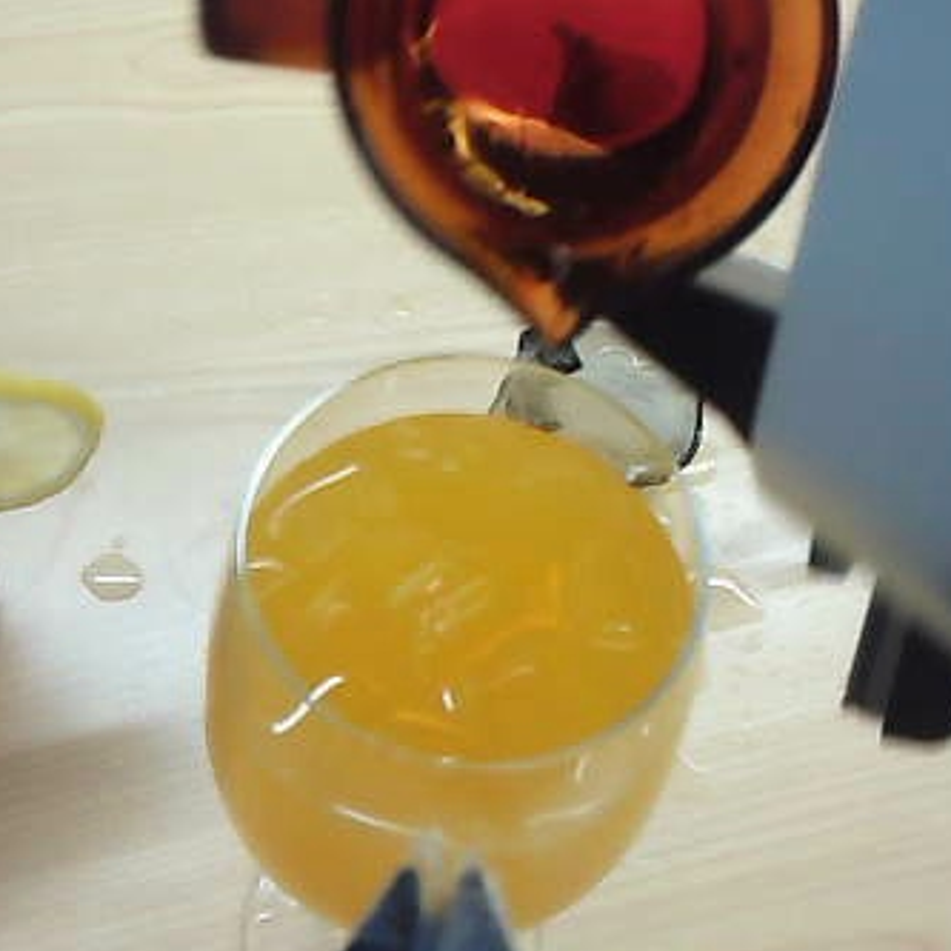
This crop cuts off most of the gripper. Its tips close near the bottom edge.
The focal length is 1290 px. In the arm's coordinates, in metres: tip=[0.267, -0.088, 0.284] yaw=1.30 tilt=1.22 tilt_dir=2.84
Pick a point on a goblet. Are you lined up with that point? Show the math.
Goblet: at (458, 629)
Spot straight below the gripper: below the image
Error right in the image ≈ 0.001 m
Error up in the image ≈ 0.060 m
Image right, in the arm's axes = (cos(yaw), sin(yaw)) = (cos(1.30), sin(1.30)) = (0.267, 0.964)
Image up, in the arm's axes = (-sin(yaw), cos(yaw)) = (-0.964, 0.267)
Move = error right * image right + error up * image up = 0.001 * (0.267, 0.964) + 0.060 * (-0.964, 0.267) = (-0.058, 0.017) m
Goal = tip + move = (0.267, -0.088) + (-0.058, 0.017) = (0.209, -0.071) m
Distance to move = sqrt((-0.058)^2 + 0.017^2) = 0.060 m
Lined up (within 0.02 m)? 0.060 >= 0.02, so no
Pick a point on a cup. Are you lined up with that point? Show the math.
Cup: at (478, 175)
Spot straight below the gripper: below the image
Error right in the image ≈ -0.001 m
Error up in the image ≈ 0.094 m
Image right, in the arm's axes = (cos(yaw), sin(yaw)) = (cos(1.30), sin(1.30)) = (0.267, 0.964)
Image up, in the arm's axes = (-sin(yaw), cos(yaw)) = (-0.964, 0.267)
Move = error right * image right + error up * image up = -0.001 * (0.267, 0.964) + 0.094 * (-0.964, 0.267) = (-0.091, 0.024) m
Goal = tip + move = (0.267, -0.088) + (-0.091, 0.024) = (0.176, -0.064) m
Distance to move = sqrt((-0.091)^2 + 0.024^2) = 0.094 m
Lined up (within 0.02 m)? 0.094 >= 0.02, so no
